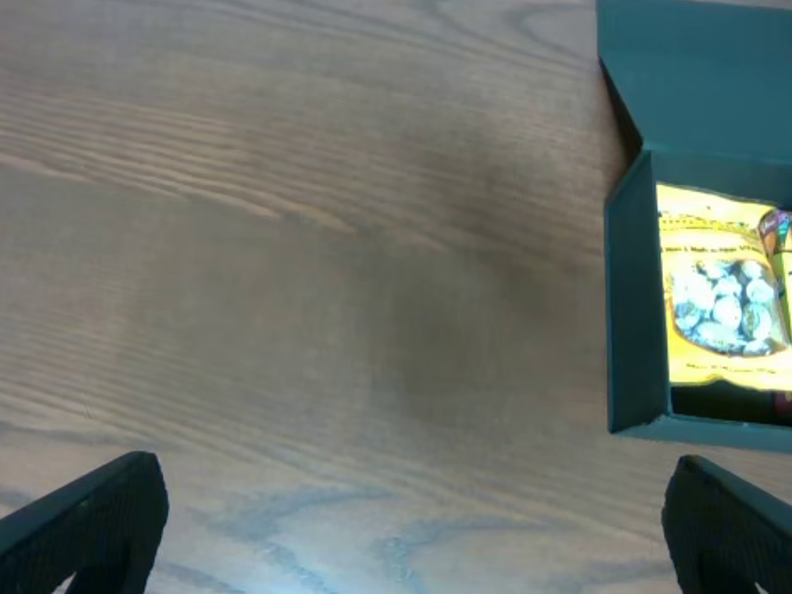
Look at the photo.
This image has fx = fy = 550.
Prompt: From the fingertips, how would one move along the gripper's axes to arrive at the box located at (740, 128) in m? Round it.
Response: right: 0.24 m, up: 0.00 m, forward: 0.34 m

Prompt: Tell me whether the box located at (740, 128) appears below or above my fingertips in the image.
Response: above

